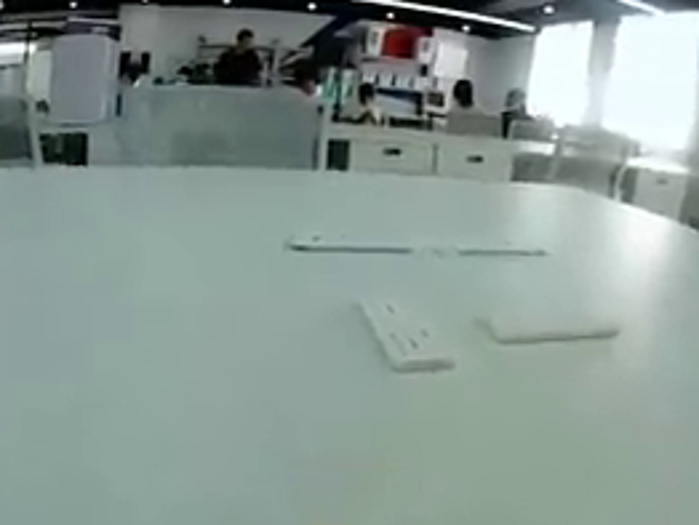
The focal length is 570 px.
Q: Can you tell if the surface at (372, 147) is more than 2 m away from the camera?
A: yep
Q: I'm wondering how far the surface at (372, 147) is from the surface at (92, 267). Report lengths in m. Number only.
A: 2.11
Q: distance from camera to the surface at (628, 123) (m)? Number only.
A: 5.21
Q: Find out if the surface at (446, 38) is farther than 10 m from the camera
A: nope
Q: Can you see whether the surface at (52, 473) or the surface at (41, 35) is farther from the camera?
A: surface at (41, 35)
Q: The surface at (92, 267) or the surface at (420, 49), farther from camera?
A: surface at (420, 49)
